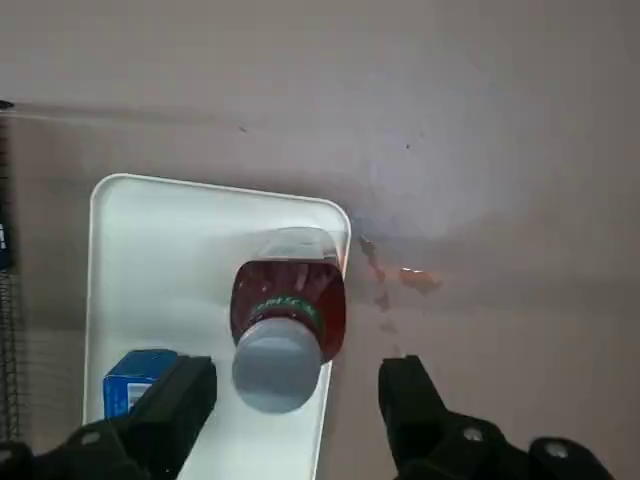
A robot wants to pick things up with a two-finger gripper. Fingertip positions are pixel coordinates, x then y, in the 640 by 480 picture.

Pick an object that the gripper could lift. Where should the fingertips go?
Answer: [[204, 334], [356, 367]]

